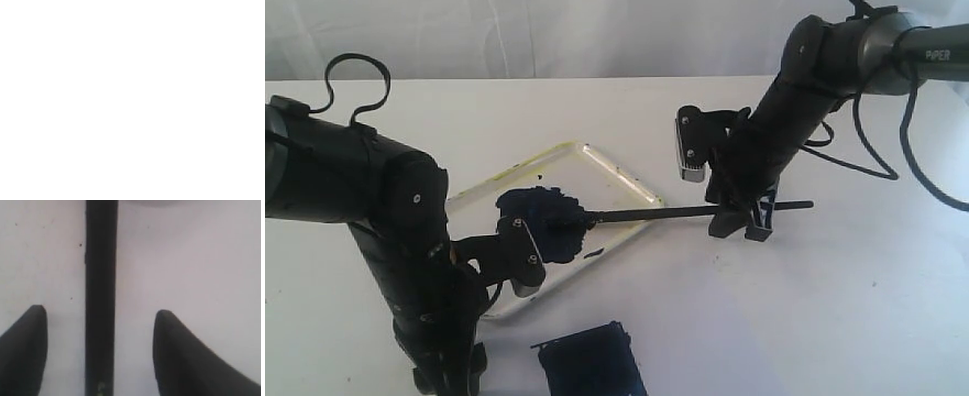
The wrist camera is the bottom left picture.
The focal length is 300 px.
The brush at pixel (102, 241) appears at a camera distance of 0.092 meters.
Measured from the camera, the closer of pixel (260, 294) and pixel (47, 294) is pixel (47, 294).
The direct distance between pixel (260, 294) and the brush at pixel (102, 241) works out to 0.088 meters.
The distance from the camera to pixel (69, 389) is 0.135 meters.
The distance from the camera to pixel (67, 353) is 0.132 meters.
